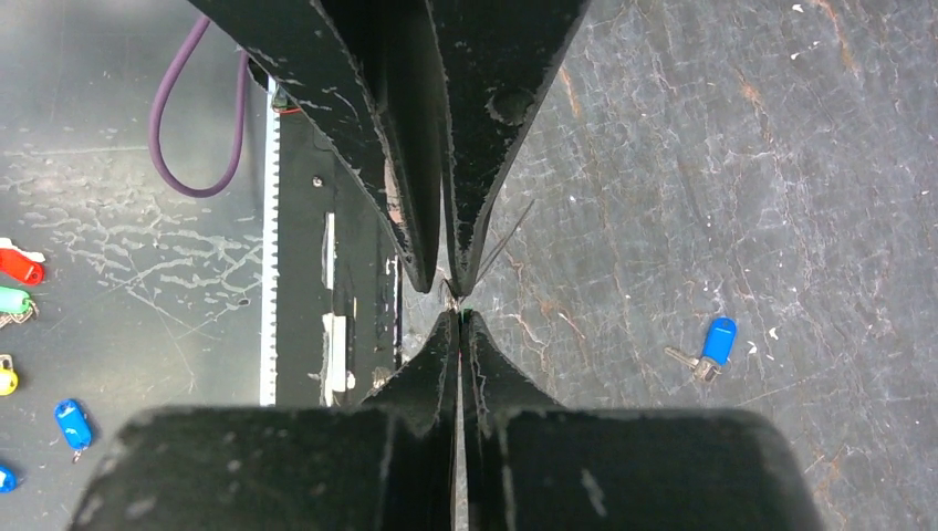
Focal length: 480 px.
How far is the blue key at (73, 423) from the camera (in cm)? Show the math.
Physical size ≈ 5.0 cm
Opposite edges: (64, 400), (84, 449)
Size in pixels = √((84 - 64)² + (449 - 400)²) = 53 px
Distance = focal length × physical size / size in pixels = 480 × 5.0 / 53 = 45.3 cm
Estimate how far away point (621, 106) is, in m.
0.46
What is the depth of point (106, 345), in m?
0.45
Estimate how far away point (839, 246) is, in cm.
44.8
